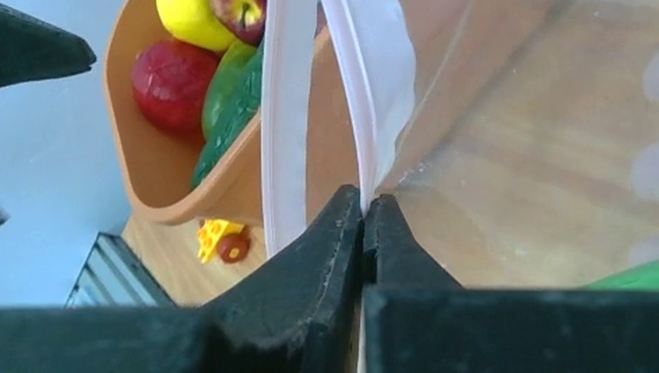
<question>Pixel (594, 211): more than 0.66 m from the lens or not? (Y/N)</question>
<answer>N</answer>
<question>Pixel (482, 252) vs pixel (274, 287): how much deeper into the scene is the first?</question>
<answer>It's 0.316 m farther away.</answer>
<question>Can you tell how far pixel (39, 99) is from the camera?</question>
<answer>Close to 0.734 m.</answer>
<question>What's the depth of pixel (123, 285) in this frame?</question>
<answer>It's roughly 0.750 m from the lens.</answer>
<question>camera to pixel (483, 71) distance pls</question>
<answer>It's roughly 0.421 m from the lens.</answer>
